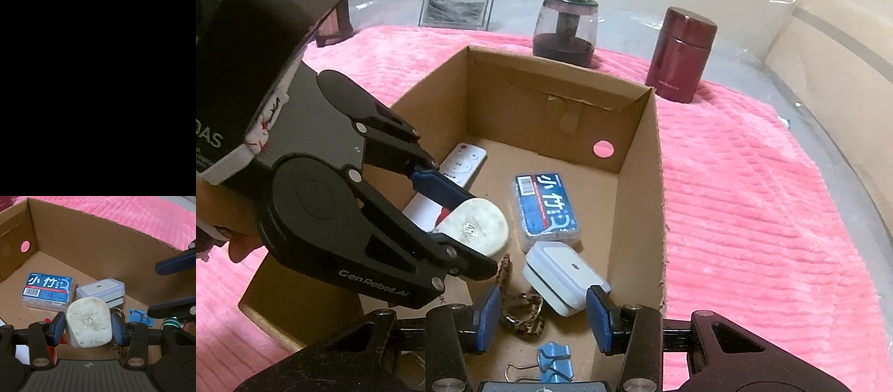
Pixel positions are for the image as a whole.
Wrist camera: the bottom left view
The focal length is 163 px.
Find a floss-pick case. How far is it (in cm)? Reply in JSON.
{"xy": [48, 290], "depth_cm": 24.7}
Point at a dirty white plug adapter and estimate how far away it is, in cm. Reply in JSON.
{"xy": [88, 323], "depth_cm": 14.1}
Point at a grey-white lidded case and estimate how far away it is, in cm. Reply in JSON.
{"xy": [101, 291], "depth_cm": 22.4}
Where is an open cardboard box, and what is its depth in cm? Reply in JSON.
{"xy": [93, 234], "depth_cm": 23.5}
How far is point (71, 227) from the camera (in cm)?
25.0
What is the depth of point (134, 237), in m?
0.197
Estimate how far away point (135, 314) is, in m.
0.239
